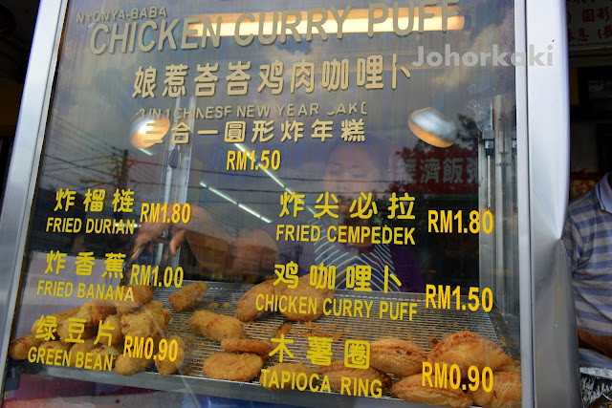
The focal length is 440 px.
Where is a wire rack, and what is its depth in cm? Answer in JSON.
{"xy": [322, 327], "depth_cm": 68.3}
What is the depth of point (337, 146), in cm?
69.2
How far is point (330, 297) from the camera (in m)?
0.668
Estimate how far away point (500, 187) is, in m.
0.642
